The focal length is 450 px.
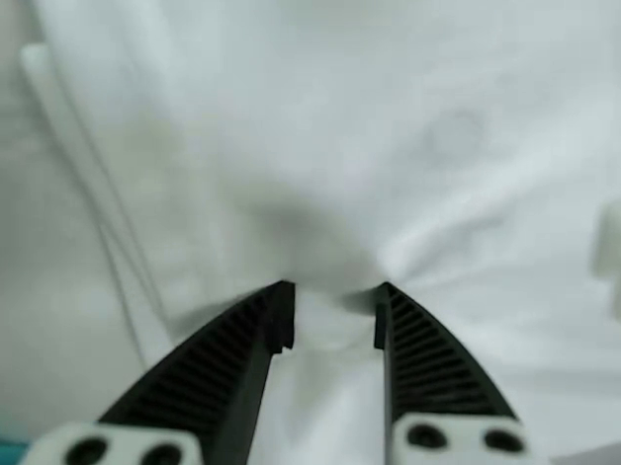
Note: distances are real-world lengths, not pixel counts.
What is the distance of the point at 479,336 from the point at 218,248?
0.09 meters

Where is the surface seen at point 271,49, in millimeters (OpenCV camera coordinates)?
(-10, -46, 112)

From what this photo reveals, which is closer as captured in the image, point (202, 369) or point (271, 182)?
point (202, 369)

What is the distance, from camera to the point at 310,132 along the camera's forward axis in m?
0.12

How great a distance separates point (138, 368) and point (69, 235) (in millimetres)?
50

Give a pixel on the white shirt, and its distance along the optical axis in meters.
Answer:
(322, 192), 0.127 meters

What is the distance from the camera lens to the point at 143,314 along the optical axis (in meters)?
0.14

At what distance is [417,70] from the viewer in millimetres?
115

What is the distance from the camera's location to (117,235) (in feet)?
0.42

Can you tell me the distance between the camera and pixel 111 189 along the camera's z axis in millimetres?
123

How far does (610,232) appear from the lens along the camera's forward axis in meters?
0.14

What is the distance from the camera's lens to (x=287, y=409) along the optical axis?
157mm

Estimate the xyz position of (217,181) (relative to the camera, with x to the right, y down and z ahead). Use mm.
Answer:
(-26, -14, 126)

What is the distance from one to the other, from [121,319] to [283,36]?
97 millimetres

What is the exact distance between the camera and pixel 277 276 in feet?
0.45

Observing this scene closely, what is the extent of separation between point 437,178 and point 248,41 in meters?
0.06

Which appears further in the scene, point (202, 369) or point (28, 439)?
point (28, 439)
